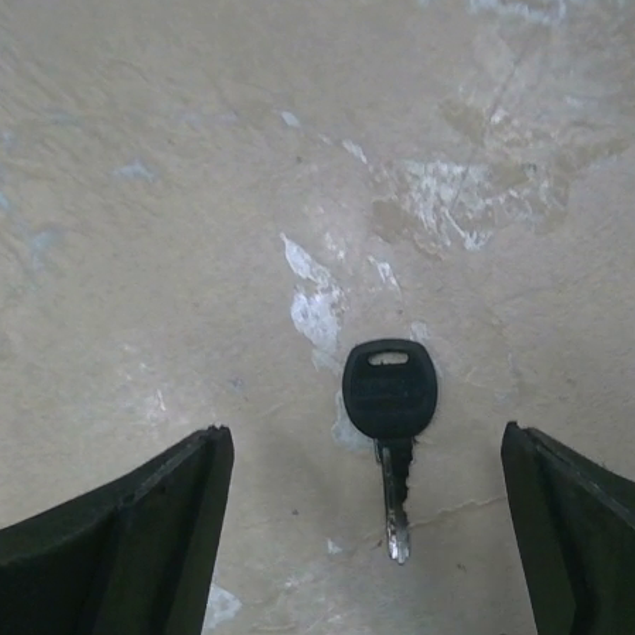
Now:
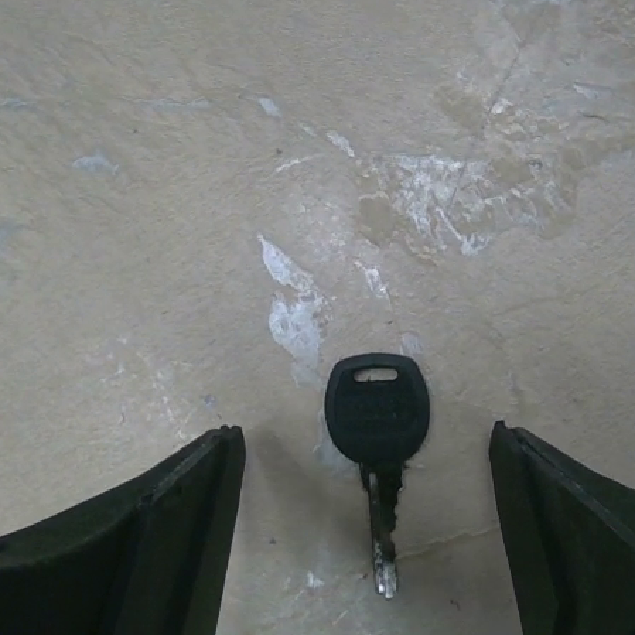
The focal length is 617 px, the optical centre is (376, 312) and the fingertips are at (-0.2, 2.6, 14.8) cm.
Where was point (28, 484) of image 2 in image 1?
[73, 462]
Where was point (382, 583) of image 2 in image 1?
[395, 549]
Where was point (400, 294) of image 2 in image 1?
[410, 286]
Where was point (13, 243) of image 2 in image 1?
[59, 244]
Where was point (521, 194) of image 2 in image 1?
[517, 194]
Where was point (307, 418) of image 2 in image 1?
[325, 399]
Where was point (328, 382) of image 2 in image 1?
[345, 366]
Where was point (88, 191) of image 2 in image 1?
[127, 197]
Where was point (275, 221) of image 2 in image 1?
[296, 221]
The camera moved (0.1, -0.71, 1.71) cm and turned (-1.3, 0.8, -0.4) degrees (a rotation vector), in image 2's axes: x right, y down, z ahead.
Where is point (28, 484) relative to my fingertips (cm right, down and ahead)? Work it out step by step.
In image 1: (73, 462)
Lens distortion: small
With the camera's turn undone = (73, 462) rotated by (1.3, -0.8, 0.4) degrees = (63, 446)
Shift in y = 446 - 484 = -38 px
Pixels from centre = 446 - 312 = 134 px
Depth = (focal length * move down - pixels from centre * move ahead) / shift = (617 * (-0.71) - 134 * 1.71) / (-38) = (-438.07 - 229.14) / (-38) = -667.21 / (-38) = 17.6 cm
Right of the camera = (x - centre x) * depth / focal length = (28 - 376) * 17.6 / 617 = -9.9 cm
Down from the camera = (y - centre y) * depth / focal length = (484 - 312) * 17.6 / 617 = 4.9 cm
Offset = (right, down, depth) - fingertips = (-9.9, 4.9, 17.6) - (-0.2, 2.6, 14.8) = (-9.7, 2.3, 2.8) cm
Would closing now pinch that exact spot? no
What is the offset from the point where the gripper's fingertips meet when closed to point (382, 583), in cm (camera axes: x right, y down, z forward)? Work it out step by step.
In image 1: (395, 549)
Lens distortion: small
With the camera's turn undone = (395, 549) rotated by (1.3, -0.8, 0.4) degrees = (385, 533)
Shift in y = 533 - 583 = -50 px
Pixels from centre = 533 - 312 = 221 px
Depth = (focal length * move down - pixels from centre * move ahead) / shift = (617 * (-0.71) - 221 * 1.71) / (-50) = (-438.07 - 377.91) / (-50) = -815.98 / (-50) = 16.3 cm
Right of the camera = (x - centre x) * depth / focal length = (382 - 376) * 16.3 / 617 = 0.2 cm
Down from the camera = (y - centre y) * depth / focal length = (583 - 312) * 16.3 / 617 = 7.2 cm
Offset = (right, down, depth) - fingertips = (0.2, 7.2, 16.3) - (-0.2, 2.6, 14.8) = (0.4, 4.6, 1.5) cm
Would closing now pinch that exact spot? no
